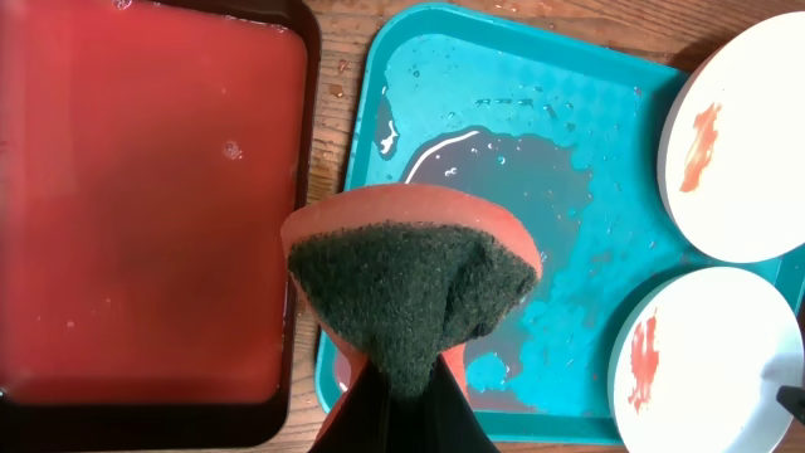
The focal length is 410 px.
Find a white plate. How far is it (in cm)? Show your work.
Location: (731, 181)
Edges: (731, 42), (731, 261)
Apparent size = 261 - 42 = 219 px
Real size ≈ 17.1 cm
Depth = focal length × real size / apparent size = 410 × 17.1 / 219 = 32.0 cm
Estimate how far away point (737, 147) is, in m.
0.326
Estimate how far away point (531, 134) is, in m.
0.301
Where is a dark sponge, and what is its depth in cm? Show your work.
Location: (411, 287)
Edges: (340, 336), (457, 227)
Apparent size = √((457 - 340)² + (336 - 227)²) = 160 px
Real size ≈ 3.2 cm
Depth = focal length × real size / apparent size = 410 × 3.2 / 160 = 8.2 cm
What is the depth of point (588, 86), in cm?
30.5
